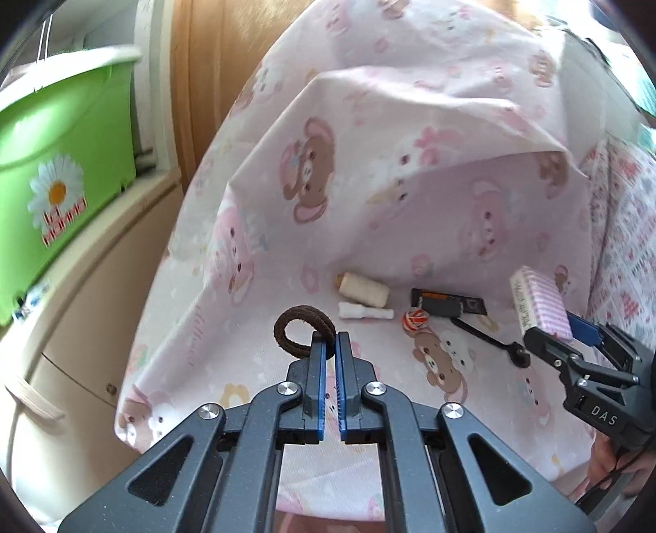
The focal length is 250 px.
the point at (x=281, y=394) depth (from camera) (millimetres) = 77
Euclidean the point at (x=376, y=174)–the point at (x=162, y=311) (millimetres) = 230
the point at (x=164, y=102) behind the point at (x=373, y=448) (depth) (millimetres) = 155
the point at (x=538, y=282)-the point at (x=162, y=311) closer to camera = point at (x=538, y=282)
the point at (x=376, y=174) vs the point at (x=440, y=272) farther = point at (x=440, y=272)
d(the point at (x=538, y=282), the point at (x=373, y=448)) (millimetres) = 188
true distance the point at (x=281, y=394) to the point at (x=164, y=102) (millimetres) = 501
